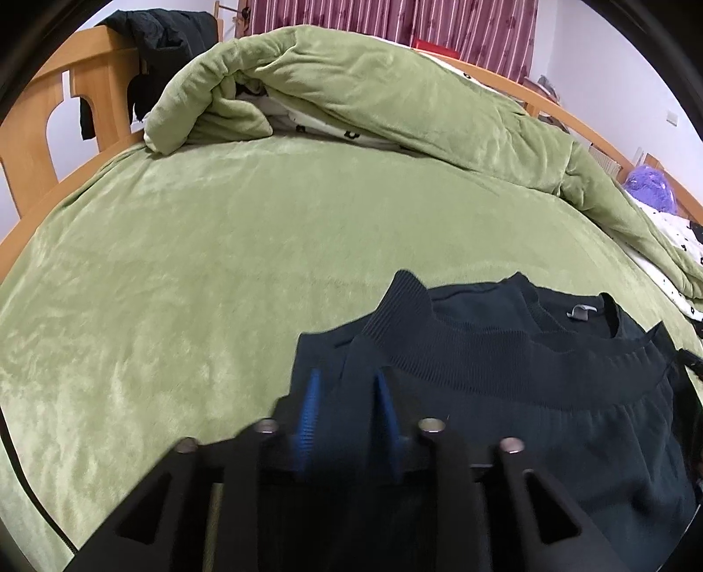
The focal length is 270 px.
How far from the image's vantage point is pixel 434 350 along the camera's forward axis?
0.501ft

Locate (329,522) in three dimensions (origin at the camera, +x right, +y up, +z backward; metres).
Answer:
(-0.007, -0.089, -0.085)

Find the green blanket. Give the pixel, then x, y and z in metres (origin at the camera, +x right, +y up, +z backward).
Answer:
(198, 273), at (-0.120, 0.027, -0.193)

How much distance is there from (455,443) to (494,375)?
0.324 ft

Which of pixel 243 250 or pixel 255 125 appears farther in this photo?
pixel 255 125

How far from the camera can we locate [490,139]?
1.360 feet

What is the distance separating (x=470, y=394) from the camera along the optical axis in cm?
13.7

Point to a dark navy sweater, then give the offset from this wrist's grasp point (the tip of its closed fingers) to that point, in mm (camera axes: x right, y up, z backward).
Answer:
(505, 396), offset (95, -19, -5)

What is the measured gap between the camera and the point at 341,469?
0.10m

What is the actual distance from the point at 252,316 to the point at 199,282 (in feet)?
0.20

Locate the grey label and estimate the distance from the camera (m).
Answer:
[580,311], 0.198 m

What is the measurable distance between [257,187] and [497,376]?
0.31m

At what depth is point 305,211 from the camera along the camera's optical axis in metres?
0.26

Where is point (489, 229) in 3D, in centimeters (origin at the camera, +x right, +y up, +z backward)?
(17.1, 9.2, -28.4)

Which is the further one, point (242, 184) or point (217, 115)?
point (217, 115)

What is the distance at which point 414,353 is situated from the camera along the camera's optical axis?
14.9cm

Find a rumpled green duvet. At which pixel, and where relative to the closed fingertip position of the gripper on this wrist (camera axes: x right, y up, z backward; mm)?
(373, 100), offset (47, 397, -245)

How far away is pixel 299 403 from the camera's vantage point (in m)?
0.09

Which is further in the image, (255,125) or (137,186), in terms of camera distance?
(255,125)

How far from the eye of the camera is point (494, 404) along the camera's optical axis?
132 millimetres

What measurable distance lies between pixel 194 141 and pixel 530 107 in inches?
41.35
